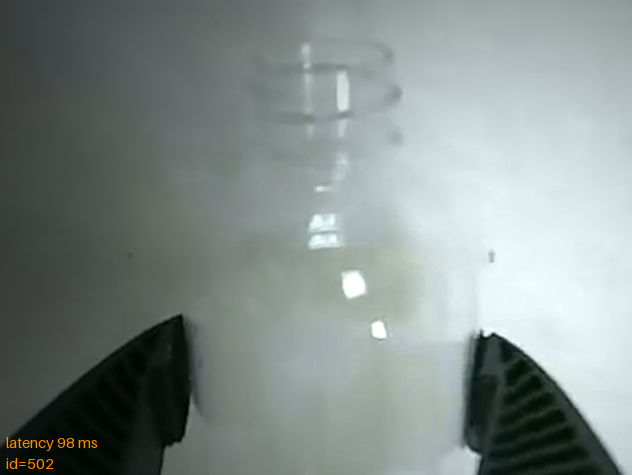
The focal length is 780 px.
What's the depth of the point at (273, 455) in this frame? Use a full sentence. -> Judging by eye, the point at (273, 455) is 145 millimeters from the camera.
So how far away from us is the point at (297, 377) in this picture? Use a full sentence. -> The camera sees the point at (297, 377) at a depth of 139 millimeters.
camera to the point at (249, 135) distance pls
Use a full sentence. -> The point at (249, 135) sits 130 millimeters from the camera.
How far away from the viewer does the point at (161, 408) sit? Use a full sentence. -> The camera is separated from the point at (161, 408) by 120 millimeters.
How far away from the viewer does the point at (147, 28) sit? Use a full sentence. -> Looking through the camera, the point at (147, 28) is about 123 millimeters away.
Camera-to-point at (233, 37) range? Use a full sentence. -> The z-distance from the camera to the point at (233, 37) is 124 millimeters.
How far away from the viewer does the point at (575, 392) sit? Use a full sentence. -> The distance between the lens and the point at (575, 392) is 149 millimeters.
